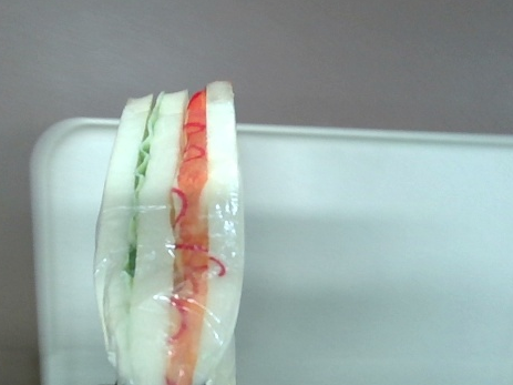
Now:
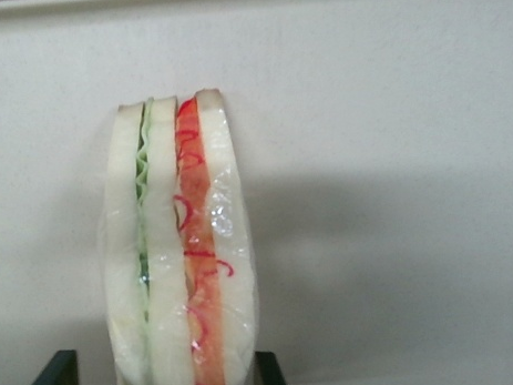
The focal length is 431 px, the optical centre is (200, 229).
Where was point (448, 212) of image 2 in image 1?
[468, 284]
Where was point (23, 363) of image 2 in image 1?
hidden
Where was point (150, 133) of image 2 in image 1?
moved
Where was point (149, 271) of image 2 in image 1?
moved
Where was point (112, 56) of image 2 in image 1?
[278, 161]
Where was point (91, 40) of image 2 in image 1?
[267, 150]
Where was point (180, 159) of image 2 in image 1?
moved
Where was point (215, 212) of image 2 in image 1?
moved
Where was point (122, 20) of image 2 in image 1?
[289, 141]
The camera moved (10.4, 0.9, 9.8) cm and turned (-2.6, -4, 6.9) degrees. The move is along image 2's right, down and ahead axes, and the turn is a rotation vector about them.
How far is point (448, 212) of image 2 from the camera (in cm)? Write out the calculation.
Match in image 1: (468, 284)
Lens distortion: small
Corrected for the turn = (468, 284) rotated by (2.6, 4, -6.9) degrees = (514, 231)
Disparity in x = 514 − 448 = 66 px
Pixels from centre = 514 − 200 = 314 px
Depth = (focal length × move right − pixels from centre × move ahead) ÷ disparity = (431 × 10.4 − 314 × 9.8) ÷ 66 = (4482.4 − 3077.2) ÷ 66 = 1405.2 ÷ 66 = 21.3 cm
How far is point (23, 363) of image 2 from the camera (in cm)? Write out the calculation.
Match in image 1: hidden, so can't triangulate
Estimated depth ≈ 22.1 cm
